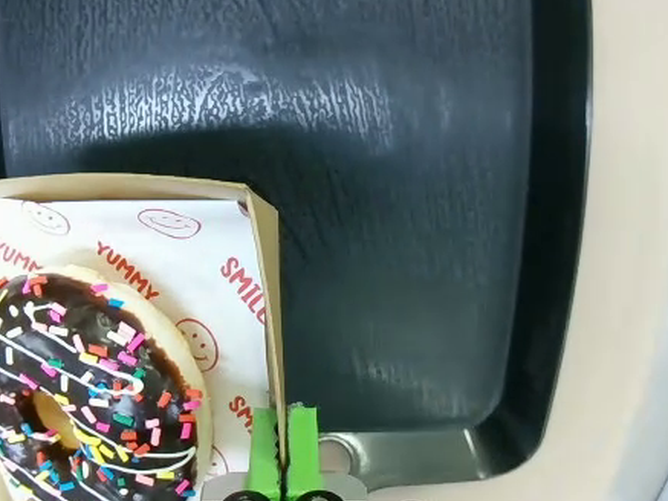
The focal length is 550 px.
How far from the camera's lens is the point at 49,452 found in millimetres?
155

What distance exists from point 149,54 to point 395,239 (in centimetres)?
13.9

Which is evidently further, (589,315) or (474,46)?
(589,315)

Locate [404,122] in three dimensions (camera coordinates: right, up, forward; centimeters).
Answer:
(3.2, 5.7, 24.2)

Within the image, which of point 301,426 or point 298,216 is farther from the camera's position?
point 298,216

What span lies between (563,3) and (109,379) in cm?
23.4

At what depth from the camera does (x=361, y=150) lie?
24.4 centimetres

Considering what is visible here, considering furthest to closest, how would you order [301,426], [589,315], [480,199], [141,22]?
[589,315] → [480,199] → [141,22] → [301,426]

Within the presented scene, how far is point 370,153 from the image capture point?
24.5 cm

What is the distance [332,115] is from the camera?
238 millimetres

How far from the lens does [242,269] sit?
14.5 cm

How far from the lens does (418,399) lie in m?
0.285

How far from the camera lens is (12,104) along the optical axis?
0.734 ft

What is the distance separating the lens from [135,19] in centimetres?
21.8

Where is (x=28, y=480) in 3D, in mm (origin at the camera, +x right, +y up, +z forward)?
(-104, -78, 158)

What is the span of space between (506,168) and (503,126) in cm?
2.0

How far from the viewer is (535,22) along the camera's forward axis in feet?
0.759

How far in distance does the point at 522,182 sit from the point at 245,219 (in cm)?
16.2

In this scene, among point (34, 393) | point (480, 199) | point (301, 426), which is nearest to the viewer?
point (301, 426)

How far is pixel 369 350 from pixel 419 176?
0.293 feet

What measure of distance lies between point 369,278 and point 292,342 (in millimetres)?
49

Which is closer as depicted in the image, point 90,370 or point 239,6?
point 90,370

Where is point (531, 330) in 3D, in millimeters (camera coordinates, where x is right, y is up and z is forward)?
(100, -39, 267)
